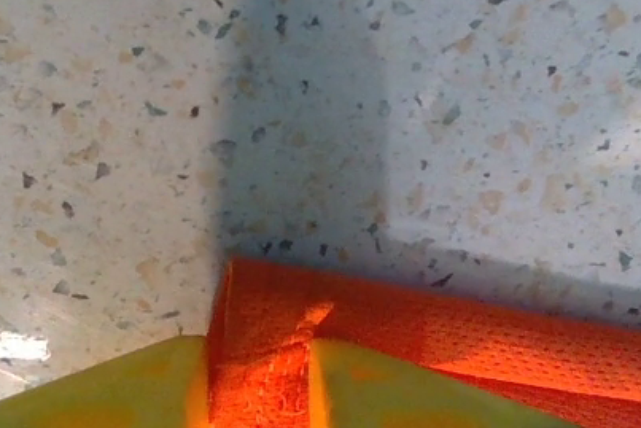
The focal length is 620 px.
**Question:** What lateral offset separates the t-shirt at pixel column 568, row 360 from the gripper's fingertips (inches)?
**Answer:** Right by 1.9 inches.

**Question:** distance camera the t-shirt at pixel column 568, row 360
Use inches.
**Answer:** 3.7 inches.

